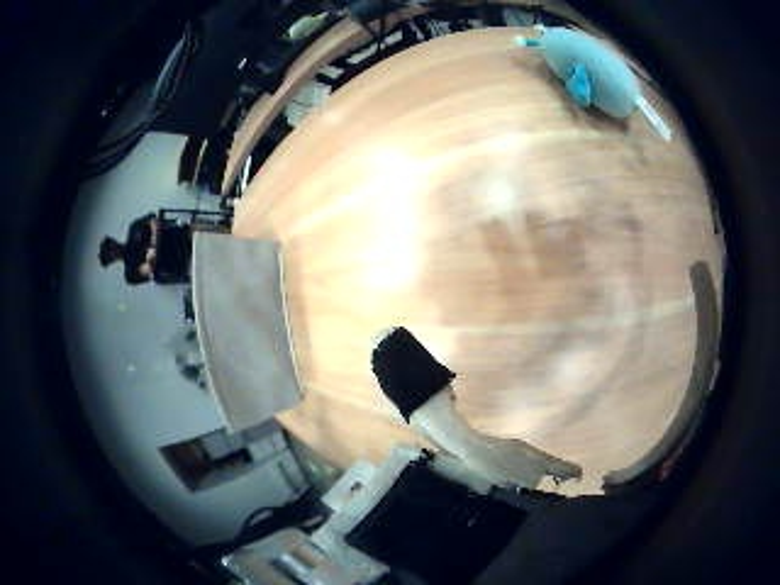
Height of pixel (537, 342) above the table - 0 mm
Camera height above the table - 162 mm
